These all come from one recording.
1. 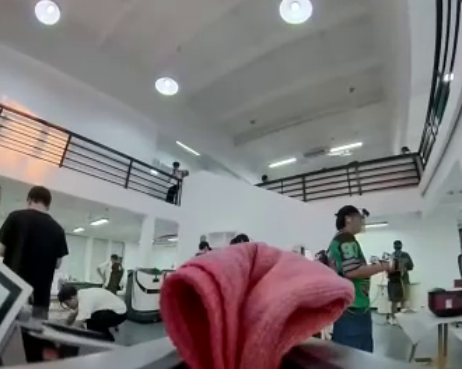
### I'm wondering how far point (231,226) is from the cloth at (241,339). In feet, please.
roughly 13.9 feet

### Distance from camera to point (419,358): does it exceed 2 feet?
yep

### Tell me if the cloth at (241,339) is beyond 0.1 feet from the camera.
yep

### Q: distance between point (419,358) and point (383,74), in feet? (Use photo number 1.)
Around 18.9 feet, point to point.

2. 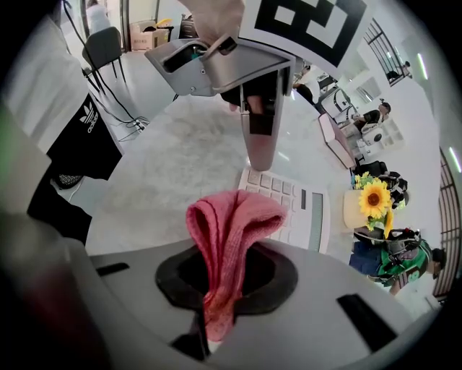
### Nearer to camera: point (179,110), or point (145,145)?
It looks like point (145,145) is nearer.

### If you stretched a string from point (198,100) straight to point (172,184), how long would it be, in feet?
It's about 0.5 feet.

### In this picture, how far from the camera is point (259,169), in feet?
About 0.4 feet from the camera.

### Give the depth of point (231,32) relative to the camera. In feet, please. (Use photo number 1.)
The depth is 13.7 feet.

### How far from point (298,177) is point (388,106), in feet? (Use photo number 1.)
~10.5 feet

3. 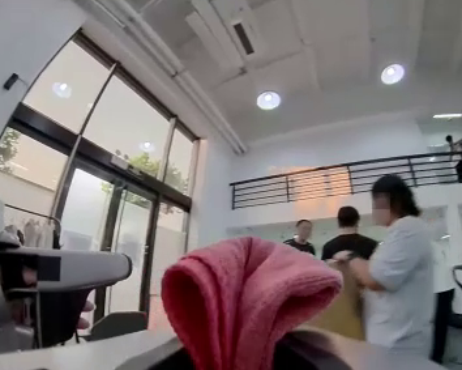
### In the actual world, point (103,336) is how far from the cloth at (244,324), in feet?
Best guess: 4.9 feet.

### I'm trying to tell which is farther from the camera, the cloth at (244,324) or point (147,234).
Point (147,234) is further away.

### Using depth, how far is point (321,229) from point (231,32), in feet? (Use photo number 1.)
That's roughly 14.3 feet.

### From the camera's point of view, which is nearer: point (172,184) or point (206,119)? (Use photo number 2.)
Point (172,184) is the nearer one.

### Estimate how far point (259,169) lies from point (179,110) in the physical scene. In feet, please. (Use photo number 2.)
Just about 0.5 feet.

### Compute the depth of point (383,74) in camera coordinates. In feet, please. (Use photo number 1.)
I'd estimate 14.3 feet.

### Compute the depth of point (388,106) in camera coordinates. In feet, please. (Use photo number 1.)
Looks like 16.1 feet.

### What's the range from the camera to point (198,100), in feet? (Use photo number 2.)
Around 0.5 feet.

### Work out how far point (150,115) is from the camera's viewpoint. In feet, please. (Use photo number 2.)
I'd estimate 3.2 feet.

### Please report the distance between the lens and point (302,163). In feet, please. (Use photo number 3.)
The camera is 14.9 feet from point (302,163).

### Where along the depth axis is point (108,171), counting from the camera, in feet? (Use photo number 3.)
8.9 feet or so.

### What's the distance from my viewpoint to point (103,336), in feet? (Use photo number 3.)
3.0 feet from the camera.

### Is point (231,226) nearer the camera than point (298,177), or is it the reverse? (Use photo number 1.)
Looks like point (231,226).

